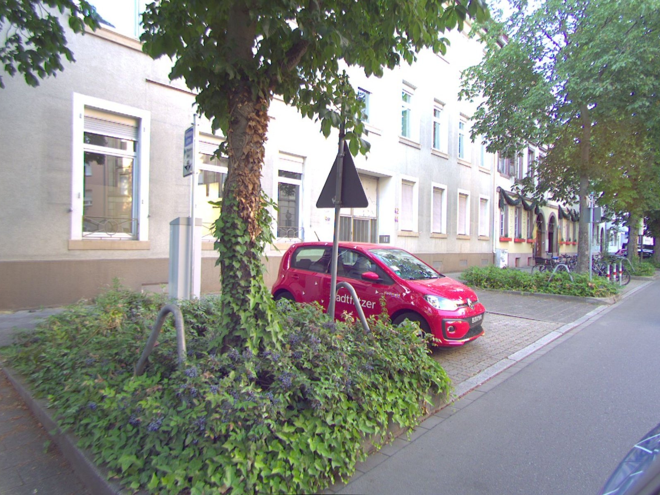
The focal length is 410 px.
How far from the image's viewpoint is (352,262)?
782 cm

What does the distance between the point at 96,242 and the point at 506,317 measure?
8277 millimetres

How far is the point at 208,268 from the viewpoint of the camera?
31.2 ft

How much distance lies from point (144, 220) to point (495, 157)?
19509mm

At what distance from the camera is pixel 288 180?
11.6 metres

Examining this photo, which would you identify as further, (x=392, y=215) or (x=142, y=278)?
(x=392, y=215)

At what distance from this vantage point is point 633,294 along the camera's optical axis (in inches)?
532

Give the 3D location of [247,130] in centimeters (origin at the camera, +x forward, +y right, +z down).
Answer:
(322, -65, -89)

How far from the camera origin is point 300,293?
682cm

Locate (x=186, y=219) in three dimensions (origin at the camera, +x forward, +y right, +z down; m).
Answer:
(34.85, -12.33, -2.29)

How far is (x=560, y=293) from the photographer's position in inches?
464

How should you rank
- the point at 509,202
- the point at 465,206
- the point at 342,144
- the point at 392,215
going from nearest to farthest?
the point at 342,144 → the point at 392,215 → the point at 465,206 → the point at 509,202

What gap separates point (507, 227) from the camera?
79.9ft

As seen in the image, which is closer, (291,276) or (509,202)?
(291,276)

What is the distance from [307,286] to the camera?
6.78 m

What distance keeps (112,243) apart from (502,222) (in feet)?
68.4

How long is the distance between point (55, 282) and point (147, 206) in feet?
7.26

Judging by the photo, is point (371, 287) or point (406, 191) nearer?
point (371, 287)

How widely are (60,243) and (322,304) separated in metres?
4.95

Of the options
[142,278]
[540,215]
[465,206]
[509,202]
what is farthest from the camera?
[540,215]

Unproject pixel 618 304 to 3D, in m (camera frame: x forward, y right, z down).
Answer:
(11.01, 7.60, 1.43)

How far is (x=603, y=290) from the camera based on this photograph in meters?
11.6

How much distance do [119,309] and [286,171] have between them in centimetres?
939
